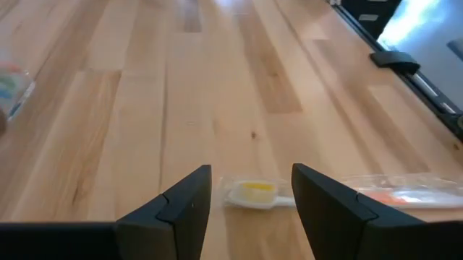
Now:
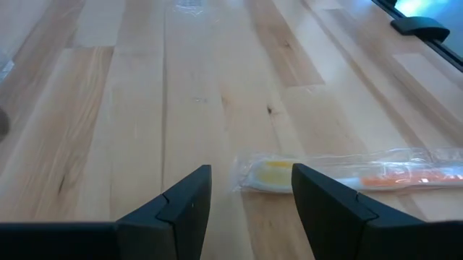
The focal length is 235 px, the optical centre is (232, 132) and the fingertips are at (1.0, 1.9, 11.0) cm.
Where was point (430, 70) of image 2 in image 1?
[399, 102]
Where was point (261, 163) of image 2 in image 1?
[242, 183]
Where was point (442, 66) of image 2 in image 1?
[409, 99]
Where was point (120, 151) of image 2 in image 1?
[125, 167]
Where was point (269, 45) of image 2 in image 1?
[258, 74]
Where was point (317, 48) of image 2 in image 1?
[301, 78]
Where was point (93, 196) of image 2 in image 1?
[101, 205]
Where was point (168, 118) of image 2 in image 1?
[166, 139]
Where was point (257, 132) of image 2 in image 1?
[241, 155]
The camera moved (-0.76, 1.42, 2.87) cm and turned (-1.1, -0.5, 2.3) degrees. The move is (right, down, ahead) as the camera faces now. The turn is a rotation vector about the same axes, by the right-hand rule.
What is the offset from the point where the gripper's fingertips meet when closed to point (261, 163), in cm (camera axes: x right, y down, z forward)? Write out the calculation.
Same point in image 1: (242, 183)
Lens distortion: small
Corrected for the turn = (242, 183) rotated by (1.1, 0.5, -2.3) degrees = (246, 178)
Shift in x = 246 - 261 = -15 px
Pixels from centre = 246 - 232 = 14 px
Depth = (focal length · move right - pixels from centre · move ahead) / shift = (235 · (-0.76) - 14 · 2.87) / (-15) = (-178.6 - 40.18) / (-15) = -218.78 / (-15) = 14.6 cm
Right of the camera = (x - centre x) · depth / focal length = (261 - 232) · 14.6 / 235 = 1.8 cm
Down from the camera = (y - centre y) · depth / focal length = (163 - 132) · 14.6 / 235 = 1.9 cm
Offset = (right, down, depth) - fingertips = (1.8, 1.9, 14.6) - (1.0, 1.9, 11.0) = (0.8, 0.0, 3.6) cm
Is that point where the fingertips would close? no
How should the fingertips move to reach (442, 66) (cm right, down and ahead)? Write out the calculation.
Same point in image 1: (409, 99)
Lens distortion: small
Corrected for the turn = (409, 99) rotated by (1.1, 0.5, -2.3) degrees = (411, 87)
Shift in x = 411 - 442 = -31 px
Pixels from centre = 411 - 232 = 179 px
Depth = (focal length · move right - pixels from centre · move ahead) / shift = (235 · (-0.76) - 179 · 2.87) / (-31) = (-178.6 - 513.73) / (-31) = -692.33 / (-31) = 22.3 cm
Right of the camera ≈ 20.2 cm
Down from the camera ≈ -6.3 cm
Offset = (right, down, depth) - fingertips = (20.2, -6.3, 22.3) - (1.0, 1.9, 11.0) = (19.2, -8.2, 11.3) cm
Is that point where the fingertips would close? no
